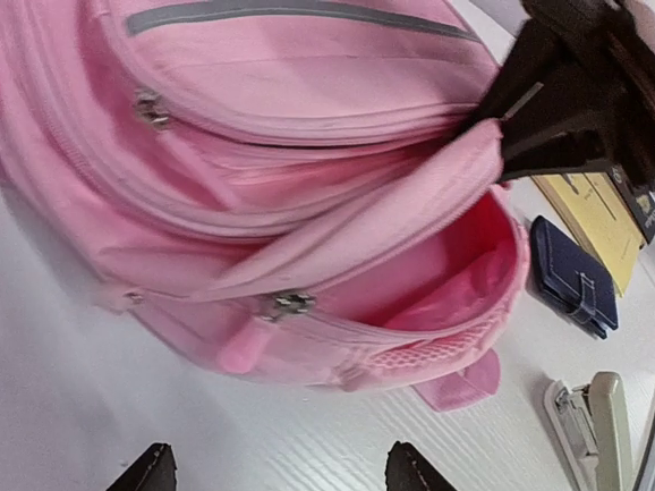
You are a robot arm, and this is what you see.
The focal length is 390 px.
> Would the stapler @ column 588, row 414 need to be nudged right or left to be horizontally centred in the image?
Left
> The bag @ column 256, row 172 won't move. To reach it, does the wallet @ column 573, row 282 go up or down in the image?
Up
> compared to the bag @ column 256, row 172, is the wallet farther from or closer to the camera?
Farther
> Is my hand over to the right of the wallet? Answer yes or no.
No
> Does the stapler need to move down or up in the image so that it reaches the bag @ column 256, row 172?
Up
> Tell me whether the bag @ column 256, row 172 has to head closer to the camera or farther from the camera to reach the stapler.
Farther
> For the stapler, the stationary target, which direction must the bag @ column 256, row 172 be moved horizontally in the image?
Right
